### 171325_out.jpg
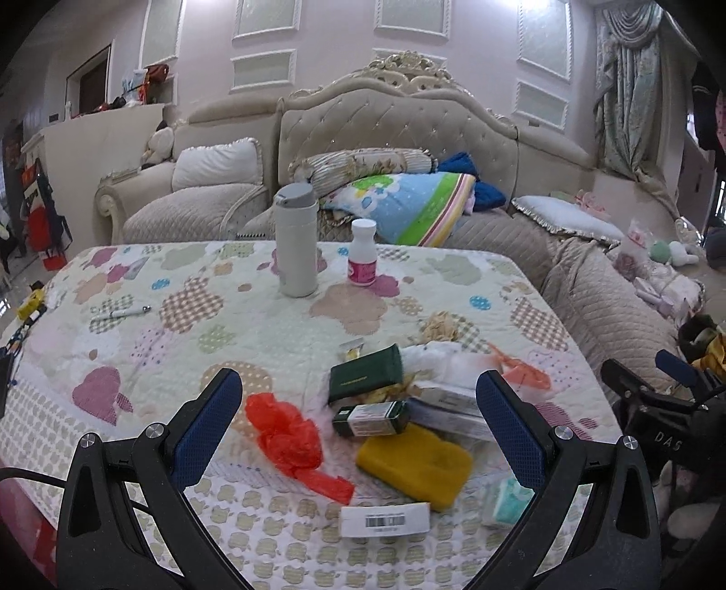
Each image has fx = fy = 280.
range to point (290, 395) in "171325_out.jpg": 29.4 cm.
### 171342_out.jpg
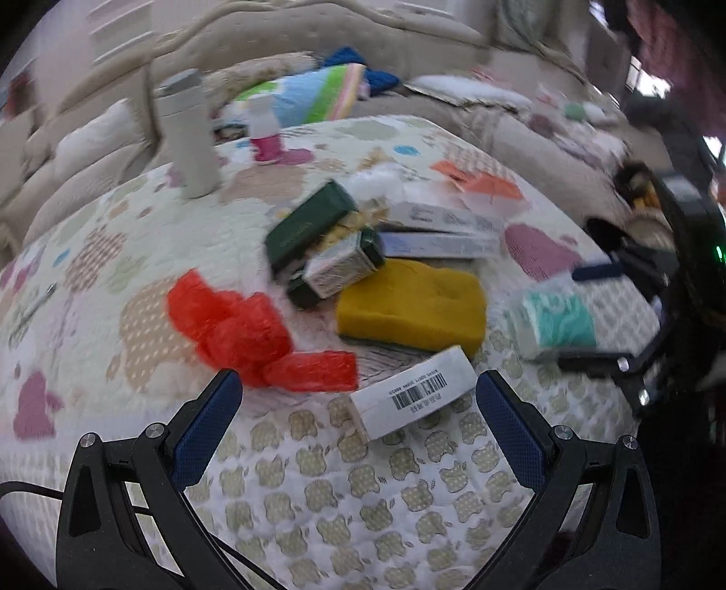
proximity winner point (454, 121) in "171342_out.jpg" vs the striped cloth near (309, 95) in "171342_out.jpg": The striped cloth near (309, 95) in "171342_out.jpg".
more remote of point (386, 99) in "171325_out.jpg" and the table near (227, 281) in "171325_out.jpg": Point (386, 99) in "171325_out.jpg".
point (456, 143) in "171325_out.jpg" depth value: 132.7 cm.
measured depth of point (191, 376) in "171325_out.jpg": 29.5 cm.
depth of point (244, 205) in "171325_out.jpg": 130.9 cm.
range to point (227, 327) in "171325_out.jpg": 37.2 cm.
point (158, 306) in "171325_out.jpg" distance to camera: 39.2 cm.
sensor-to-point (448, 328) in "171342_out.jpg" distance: 16.3 cm.
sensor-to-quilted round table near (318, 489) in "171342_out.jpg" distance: 12.8 cm.
